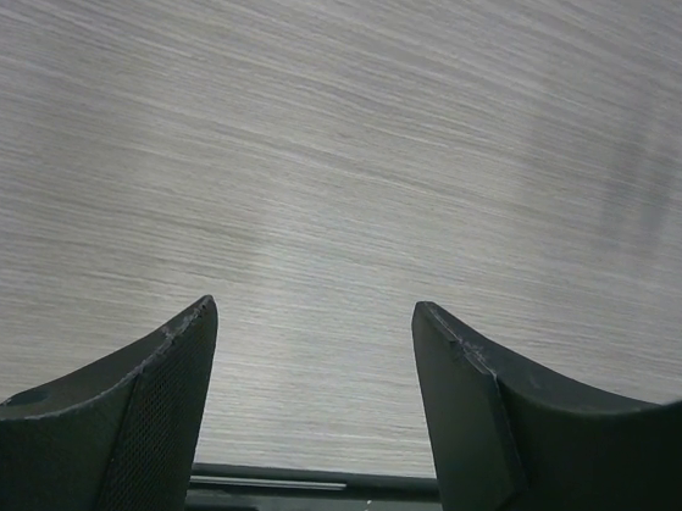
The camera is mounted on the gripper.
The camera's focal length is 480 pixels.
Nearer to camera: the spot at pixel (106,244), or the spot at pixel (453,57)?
the spot at pixel (106,244)

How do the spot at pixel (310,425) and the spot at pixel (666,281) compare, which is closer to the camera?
the spot at pixel (310,425)

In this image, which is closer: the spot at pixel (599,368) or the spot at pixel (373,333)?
the spot at pixel (373,333)

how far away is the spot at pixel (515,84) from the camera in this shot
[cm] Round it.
38cm

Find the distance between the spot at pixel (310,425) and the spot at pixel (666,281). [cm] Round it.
36cm

